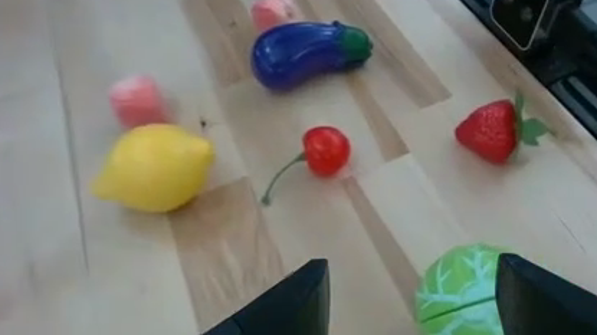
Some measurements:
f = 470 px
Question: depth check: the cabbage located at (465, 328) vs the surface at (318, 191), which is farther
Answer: surface at (318, 191)

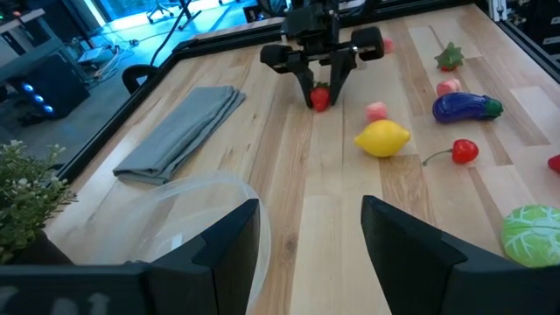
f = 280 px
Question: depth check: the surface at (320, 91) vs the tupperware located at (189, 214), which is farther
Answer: surface at (320, 91)

